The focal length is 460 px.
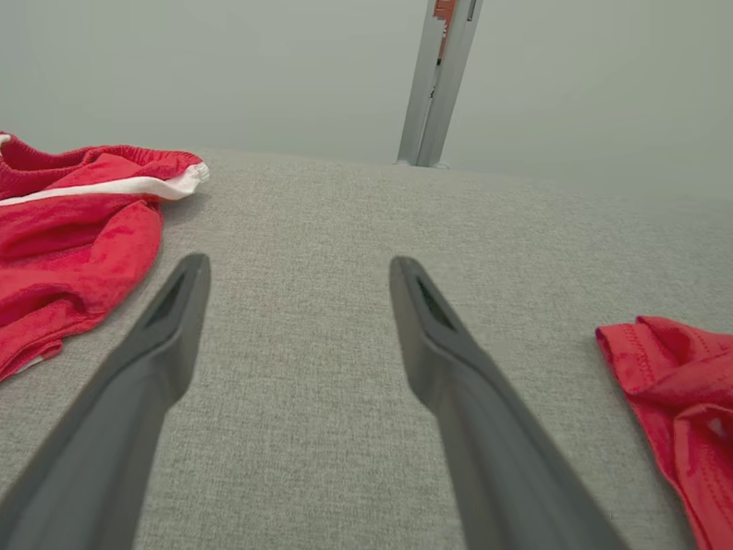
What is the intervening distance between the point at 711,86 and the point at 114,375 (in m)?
0.965

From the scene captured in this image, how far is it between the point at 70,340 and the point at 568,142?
81.3 centimetres

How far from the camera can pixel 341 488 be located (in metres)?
0.189

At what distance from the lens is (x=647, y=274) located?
1.123ft

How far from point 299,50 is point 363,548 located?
0.670 meters

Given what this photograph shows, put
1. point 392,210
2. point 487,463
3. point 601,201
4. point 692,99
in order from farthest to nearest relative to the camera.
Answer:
point 692,99 > point 601,201 > point 392,210 > point 487,463

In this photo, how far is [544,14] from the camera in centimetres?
67.9

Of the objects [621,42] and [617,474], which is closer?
[617,474]

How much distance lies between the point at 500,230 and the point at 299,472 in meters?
0.244

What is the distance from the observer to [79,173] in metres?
0.280

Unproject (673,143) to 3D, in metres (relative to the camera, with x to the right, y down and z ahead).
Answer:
(0.511, -0.223, 0.829)

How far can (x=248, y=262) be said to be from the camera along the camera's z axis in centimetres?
28.3

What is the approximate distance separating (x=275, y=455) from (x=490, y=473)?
0.146 metres

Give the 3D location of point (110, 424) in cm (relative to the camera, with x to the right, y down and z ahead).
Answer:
(-3.7, 2.2, 6.1)

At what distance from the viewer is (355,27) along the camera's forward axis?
656mm

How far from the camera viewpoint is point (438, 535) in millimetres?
185

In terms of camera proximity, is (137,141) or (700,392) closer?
(700,392)

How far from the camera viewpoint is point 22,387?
19.1 centimetres

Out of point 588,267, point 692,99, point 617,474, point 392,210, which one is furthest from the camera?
point 692,99

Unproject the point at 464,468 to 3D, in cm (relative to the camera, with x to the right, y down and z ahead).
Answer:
(1.5, 2.9, 7.4)

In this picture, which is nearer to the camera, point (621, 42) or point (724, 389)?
point (724, 389)

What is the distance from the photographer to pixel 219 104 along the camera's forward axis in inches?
27.36

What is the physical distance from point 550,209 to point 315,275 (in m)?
0.229
